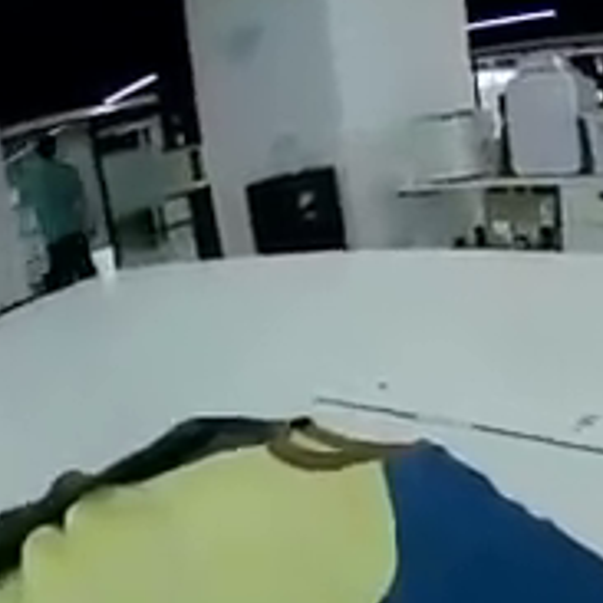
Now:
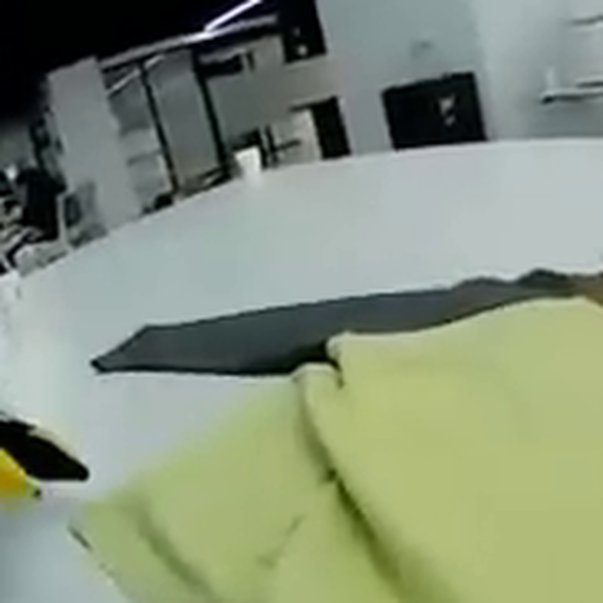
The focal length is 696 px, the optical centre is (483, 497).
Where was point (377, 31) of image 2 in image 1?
[247, 123]
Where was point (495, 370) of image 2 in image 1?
[164, 521]
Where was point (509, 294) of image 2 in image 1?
[215, 440]
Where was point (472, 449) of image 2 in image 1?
[115, 595]
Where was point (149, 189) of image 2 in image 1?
[36, 267]
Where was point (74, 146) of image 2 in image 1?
out of view
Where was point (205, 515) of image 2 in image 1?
out of view
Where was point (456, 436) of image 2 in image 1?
[109, 582]
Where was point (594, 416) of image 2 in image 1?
[210, 568]
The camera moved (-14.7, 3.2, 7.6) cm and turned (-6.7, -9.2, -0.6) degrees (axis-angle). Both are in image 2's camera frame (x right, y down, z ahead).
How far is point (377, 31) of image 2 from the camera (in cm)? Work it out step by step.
In image 1: (247, 123)
Lens distortion: too large to triangulate
Depth by eye ≈ 251.1 cm
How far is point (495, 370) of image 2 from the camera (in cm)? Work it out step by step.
In image 1: (164, 521)
Lens distortion: too large to triangulate
Depth by eye ≈ 37.7 cm
